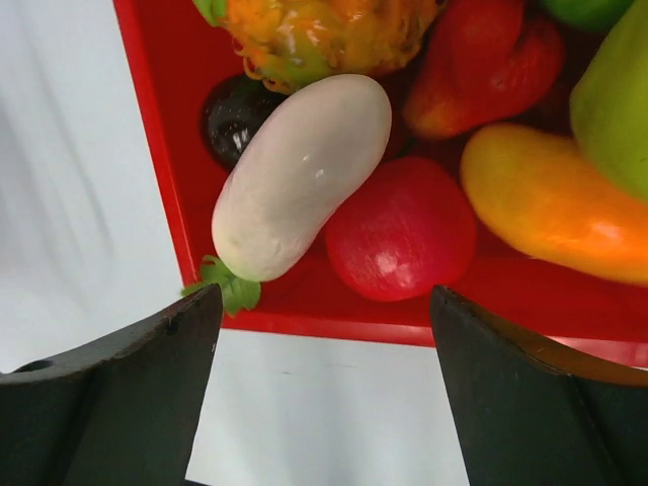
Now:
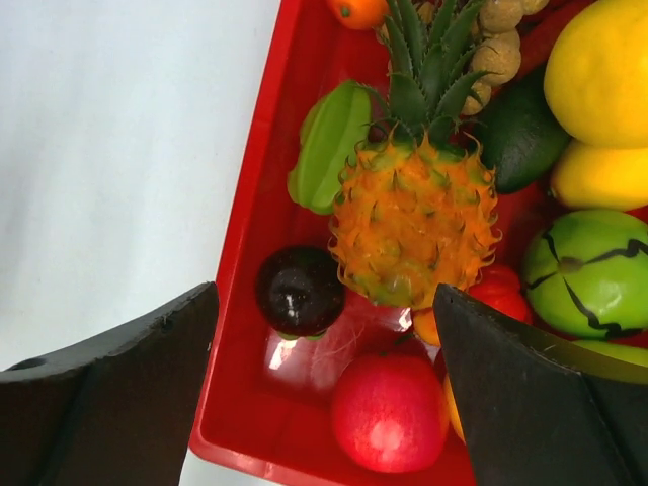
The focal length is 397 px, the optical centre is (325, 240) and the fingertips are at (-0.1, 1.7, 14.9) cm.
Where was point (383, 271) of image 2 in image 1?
[272, 38]
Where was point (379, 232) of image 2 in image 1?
out of view
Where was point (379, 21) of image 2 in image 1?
out of view
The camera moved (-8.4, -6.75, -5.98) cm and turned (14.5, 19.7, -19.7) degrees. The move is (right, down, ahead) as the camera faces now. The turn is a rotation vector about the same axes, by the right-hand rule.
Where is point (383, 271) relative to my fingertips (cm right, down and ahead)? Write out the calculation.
Same point in image 1: (272, 38)
Lens distortion: small
With the camera's turn undone = (272, 38) rotated by (-14.5, -19.7, 19.7) degrees = (192, 112)
Disparity in x = 192 − 383 = -191 px
Pixels from centre = 192 − 325 = -133 px
Depth = (focal length × move right − pixels from centre × move ahead) ÷ disparity = (397 × (-8.4) − (-133) × (-5.98)) ÷ (-191) = (-3334.8 − 795.34) ÷ (-191) = -4130.14 ÷ (-191) = 21.6 cm
Right of the camera = (x − centre x) × depth ÷ focal length = (383 − 325) × 21.6 ÷ 397 = 3.2 cm
Down from the camera = (y − centre y) × depth ÷ focal length = (271 − 240) × 21.6 ÷ 397 = 1.7 cm
Offset = (right, down, depth) − fingertips = (3.2, 1.7, 21.6) − (-0.1, 1.7, 14.9) = (3.3, 0.0, 6.7) cm
Between the fingers? no
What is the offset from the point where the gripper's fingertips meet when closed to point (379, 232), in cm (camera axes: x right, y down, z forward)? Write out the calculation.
Same point in image 1: out of view, so can't triangulate
Depth by eye ≈ 21.5 cm
Right of the camera = (x − centre x) × depth ÷ focal length = (379 − 325) × 21.5 ÷ 397 = 2.9 cm
Down from the camera = (y − centre y) × depth ÷ focal length = (232 − 240) × 21.5 ÷ 397 = -0.4 cm
Offset = (right, down, depth) − fingertips = (2.9, -0.4, 21.5) − (-0.1, 1.7, 14.9) = (3.0, -2.1, 6.6) cm
Between the fingers? no
